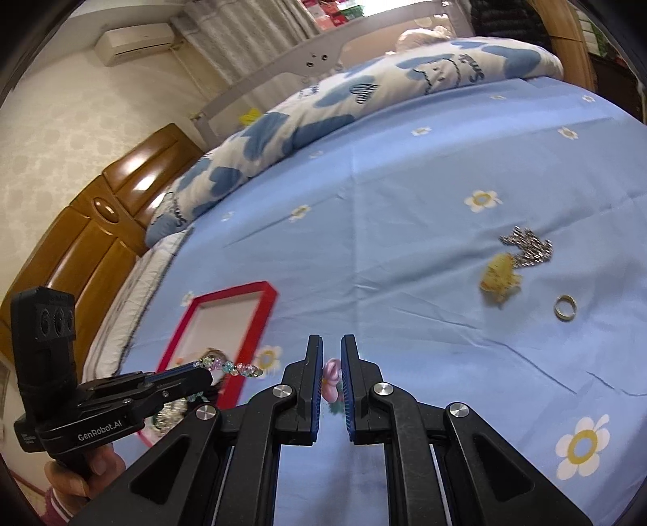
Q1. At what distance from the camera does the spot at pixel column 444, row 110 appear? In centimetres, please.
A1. About 49.8 centimetres.

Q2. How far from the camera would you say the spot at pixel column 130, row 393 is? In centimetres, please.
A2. Somewhere near 10.9 centimetres.

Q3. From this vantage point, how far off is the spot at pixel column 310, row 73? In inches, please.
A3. Estimated at 43.0 inches.

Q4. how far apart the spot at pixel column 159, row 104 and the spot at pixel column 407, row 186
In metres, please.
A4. About 2.005 metres.

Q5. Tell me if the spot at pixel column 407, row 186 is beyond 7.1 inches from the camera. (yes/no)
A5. Yes

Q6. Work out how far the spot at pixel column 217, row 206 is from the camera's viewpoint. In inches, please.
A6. 34.2 inches or so.

